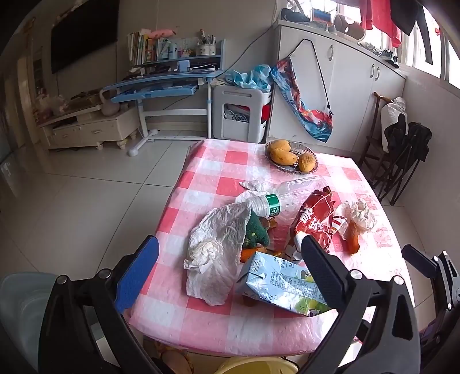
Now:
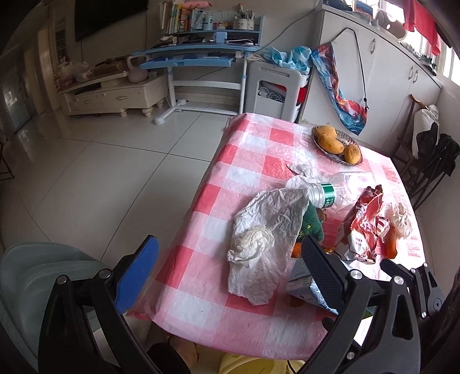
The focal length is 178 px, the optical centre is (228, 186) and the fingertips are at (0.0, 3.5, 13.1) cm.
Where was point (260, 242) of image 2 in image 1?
[210, 251]
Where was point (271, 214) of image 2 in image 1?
[220, 227]
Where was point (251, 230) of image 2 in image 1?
[203, 242]
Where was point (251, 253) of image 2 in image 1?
[202, 261]
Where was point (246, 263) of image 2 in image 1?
[198, 269]
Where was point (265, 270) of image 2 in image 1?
[218, 275]
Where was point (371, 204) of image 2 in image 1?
[317, 206]
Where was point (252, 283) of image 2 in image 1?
[207, 287]
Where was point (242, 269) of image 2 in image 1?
[197, 275]
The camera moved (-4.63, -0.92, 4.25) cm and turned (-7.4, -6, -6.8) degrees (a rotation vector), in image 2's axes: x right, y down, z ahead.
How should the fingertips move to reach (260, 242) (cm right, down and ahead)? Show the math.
Match in image 1: (210, 251)
Lens distortion: too large to triangulate
Depth ≈ 20.3 cm
Right of the camera ≈ 3.8 cm
Down from the camera ≈ 6.7 cm
Offset = (right, down, depth) - fingertips = (3.8, 6.7, 20.3) - (0.0, 3.5, 13.1) = (3.8, 3.2, 7.2) cm
Is that point where the fingertips would close? no
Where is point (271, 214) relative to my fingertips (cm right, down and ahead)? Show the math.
Match in image 1: (220, 227)
Lens distortion: small
Corrected for the turn = (220, 227) rotated by (7.4, 6, 6.8) degrees = (235, 203)
Disparity in x = 235 - 271 = -36 px
Pixels from centre = 235 - 228 = 7 px
Depth = (focal length * move right - pixels from centre * move ahead) / disparity = (178 * (-4.63) - 7 * 4.25) / (-36) = (-824.14 - 29.75) / (-36) = -853.89 / (-36) = 23.7 cm
Right of the camera ≈ 5.9 cm
Down from the camera ≈ 3.8 cm
Offset = (right, down, depth) - fingertips = (5.9, 3.8, 23.7) - (0.0, 3.5, 13.1) = (5.9, 0.3, 10.6) cm
Is that point where the fingertips would close? no
